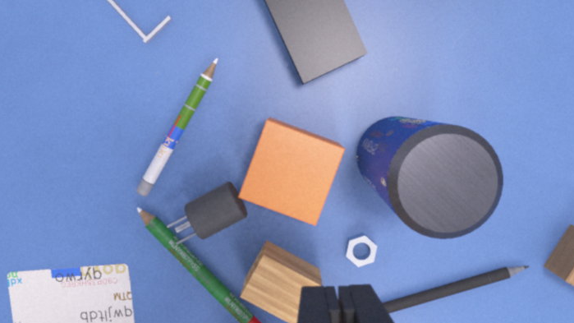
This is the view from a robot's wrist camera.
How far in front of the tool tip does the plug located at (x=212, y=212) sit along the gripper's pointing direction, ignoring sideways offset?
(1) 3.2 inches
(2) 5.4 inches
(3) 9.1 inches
3

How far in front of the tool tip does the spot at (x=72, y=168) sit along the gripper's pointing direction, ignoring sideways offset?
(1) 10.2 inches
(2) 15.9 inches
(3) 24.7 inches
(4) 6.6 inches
1

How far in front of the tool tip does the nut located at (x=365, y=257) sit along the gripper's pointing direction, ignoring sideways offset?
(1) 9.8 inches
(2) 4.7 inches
1

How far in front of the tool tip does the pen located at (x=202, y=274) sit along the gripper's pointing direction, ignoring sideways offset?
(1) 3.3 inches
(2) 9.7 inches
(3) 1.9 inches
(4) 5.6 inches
2

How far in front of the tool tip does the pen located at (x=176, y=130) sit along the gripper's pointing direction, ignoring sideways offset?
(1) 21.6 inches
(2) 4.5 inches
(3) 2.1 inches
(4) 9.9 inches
4

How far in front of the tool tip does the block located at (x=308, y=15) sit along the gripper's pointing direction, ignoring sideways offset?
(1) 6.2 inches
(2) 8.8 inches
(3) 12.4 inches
2

